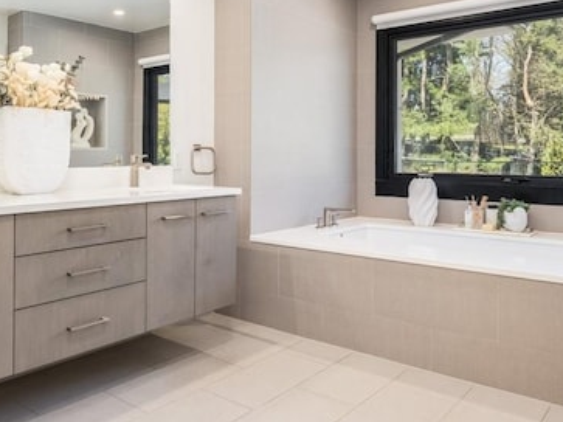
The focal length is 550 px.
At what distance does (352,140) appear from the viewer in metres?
4.10

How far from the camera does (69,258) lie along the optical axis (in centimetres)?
201

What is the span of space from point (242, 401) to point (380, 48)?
109 inches

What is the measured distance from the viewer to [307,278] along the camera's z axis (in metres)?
2.98

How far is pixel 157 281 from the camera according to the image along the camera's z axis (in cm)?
238

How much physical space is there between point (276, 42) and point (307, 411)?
209 centimetres

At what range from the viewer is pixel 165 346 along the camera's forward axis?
2.84 meters

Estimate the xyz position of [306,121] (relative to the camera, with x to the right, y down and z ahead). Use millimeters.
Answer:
(157, -585, 3553)

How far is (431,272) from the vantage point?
2581mm

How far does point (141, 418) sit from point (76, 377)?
0.50 meters

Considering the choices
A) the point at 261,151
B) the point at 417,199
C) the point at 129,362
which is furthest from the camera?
the point at 417,199

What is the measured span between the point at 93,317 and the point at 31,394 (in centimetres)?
47

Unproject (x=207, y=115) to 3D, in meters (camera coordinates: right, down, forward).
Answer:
(-0.45, -0.57, 3.22)

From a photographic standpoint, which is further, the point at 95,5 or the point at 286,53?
the point at 286,53

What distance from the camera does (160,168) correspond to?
9.93 ft

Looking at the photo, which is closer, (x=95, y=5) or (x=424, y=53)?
(x=95, y=5)

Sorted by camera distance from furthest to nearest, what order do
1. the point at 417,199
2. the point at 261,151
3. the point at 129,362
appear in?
the point at 417,199 > the point at 261,151 > the point at 129,362

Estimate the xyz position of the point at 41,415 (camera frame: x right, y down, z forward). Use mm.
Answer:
(-919, 775, 2080)

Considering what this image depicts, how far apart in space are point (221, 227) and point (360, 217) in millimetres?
1637

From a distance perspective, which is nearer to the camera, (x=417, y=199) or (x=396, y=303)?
(x=396, y=303)

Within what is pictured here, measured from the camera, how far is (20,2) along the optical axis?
233cm

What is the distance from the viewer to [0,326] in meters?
1.80

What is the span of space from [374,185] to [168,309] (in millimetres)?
2147
